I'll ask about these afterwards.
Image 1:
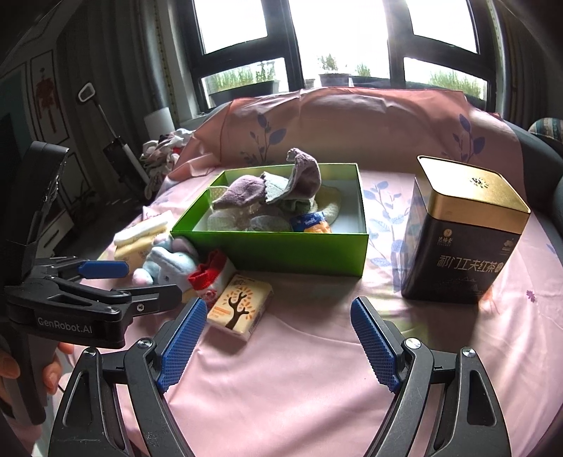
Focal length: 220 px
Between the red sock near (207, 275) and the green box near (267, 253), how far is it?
3.1 in
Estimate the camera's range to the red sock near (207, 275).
10.0 in
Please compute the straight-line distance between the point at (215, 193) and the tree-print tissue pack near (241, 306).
9.1 in
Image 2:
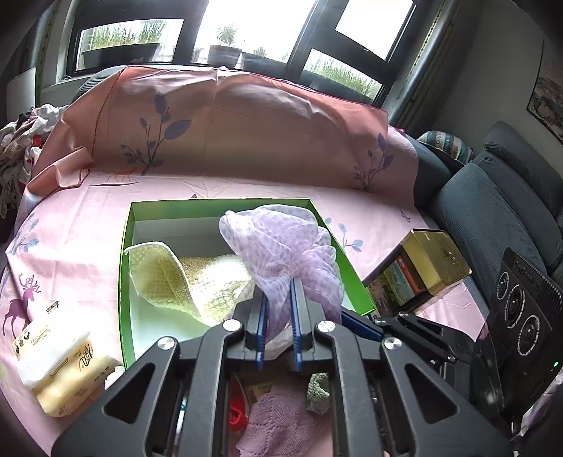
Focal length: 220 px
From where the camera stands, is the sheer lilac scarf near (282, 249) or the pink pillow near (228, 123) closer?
the sheer lilac scarf
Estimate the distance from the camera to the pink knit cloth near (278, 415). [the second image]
5.5 in
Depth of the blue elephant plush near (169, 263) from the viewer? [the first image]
9.7 in
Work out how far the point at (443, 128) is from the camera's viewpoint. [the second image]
39.8 in
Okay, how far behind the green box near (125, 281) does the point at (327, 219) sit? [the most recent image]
10.7 in
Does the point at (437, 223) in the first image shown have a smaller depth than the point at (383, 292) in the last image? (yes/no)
yes
